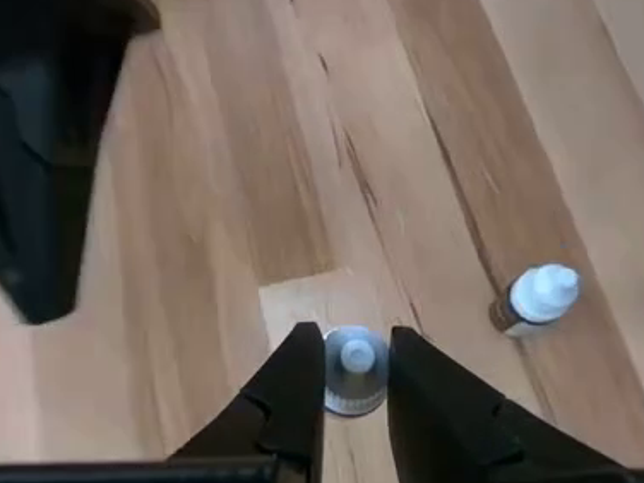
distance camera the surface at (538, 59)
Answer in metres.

0.257

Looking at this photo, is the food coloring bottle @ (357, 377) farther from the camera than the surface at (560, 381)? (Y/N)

N.

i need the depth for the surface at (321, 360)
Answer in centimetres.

8.8

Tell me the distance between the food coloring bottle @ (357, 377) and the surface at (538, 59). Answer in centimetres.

21.2

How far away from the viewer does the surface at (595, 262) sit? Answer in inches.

8.7

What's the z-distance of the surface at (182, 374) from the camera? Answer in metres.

0.204

